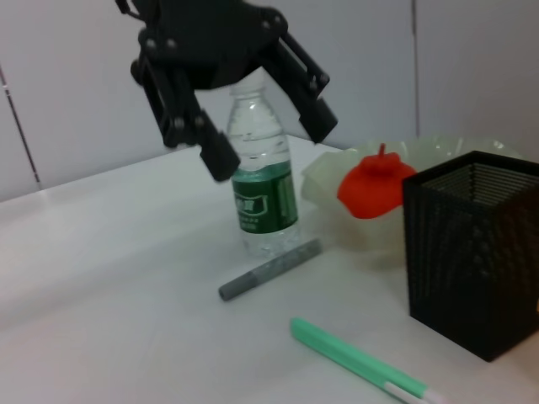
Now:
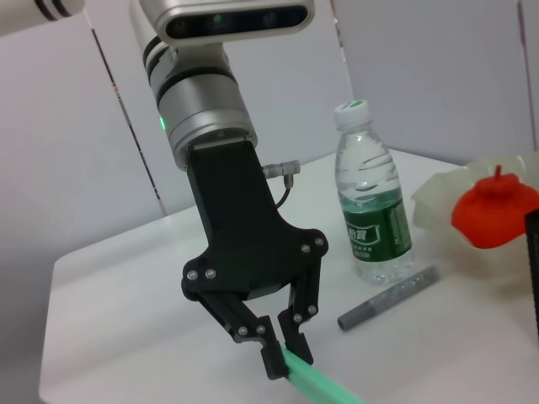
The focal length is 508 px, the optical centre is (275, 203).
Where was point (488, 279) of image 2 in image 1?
[367, 252]
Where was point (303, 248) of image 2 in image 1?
moved
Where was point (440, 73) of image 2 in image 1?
[336, 59]
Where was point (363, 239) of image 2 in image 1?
[250, 210]
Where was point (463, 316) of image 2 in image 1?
[341, 285]
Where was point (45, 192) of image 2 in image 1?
out of view
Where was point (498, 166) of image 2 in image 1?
[383, 144]
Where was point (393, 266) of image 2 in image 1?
[279, 239]
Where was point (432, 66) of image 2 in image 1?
[329, 52]
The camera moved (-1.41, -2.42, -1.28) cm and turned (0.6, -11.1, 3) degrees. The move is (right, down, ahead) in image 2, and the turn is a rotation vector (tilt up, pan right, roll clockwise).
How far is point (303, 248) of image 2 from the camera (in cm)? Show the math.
Same point in image 1: it moved, so can't triangulate
Estimated depth ≈ 31.4 cm
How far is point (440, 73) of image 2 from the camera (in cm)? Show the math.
Same point in image 1: (336, 59)
Lens distortion: small
Without the rotation = (336, 59) rotated by (-0.6, 11.1, -3) degrees = (431, 53)
Parallax in y = 53 - 73 = -20 px
Pixels from centre = 53 - 203 = -150 px
Depth = (focal length · move down - pixels from centre · move ahead) / parallax = (508 · (-2.42) - (-150) · (-1.28)) / (-20) = (-1229.36 - 192) / (-20) = -1421.36 / (-20) = 71.1 cm
